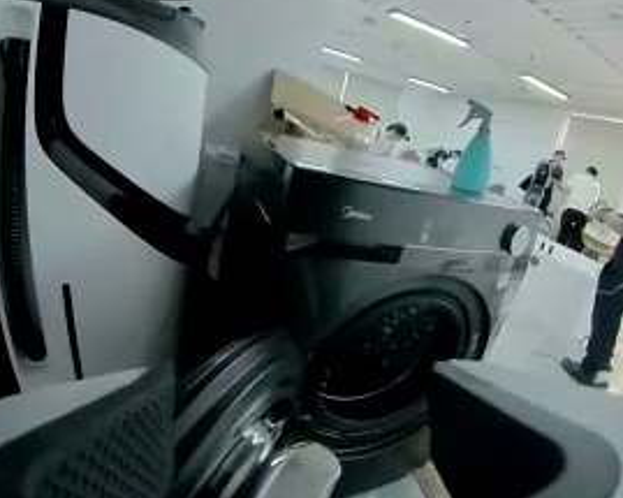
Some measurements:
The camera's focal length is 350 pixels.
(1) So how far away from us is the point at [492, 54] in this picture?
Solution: 14.6 ft
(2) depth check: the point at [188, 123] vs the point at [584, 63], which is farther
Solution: the point at [584, 63]
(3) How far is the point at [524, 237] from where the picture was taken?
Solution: 2.2 ft
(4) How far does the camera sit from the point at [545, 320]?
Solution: 8.1 ft
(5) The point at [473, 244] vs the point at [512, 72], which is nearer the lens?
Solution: the point at [473, 244]
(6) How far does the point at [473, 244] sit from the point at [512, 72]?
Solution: 19.3 ft
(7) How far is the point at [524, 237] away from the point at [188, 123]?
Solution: 2.3 ft
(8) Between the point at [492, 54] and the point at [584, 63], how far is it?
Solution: 4.5 ft
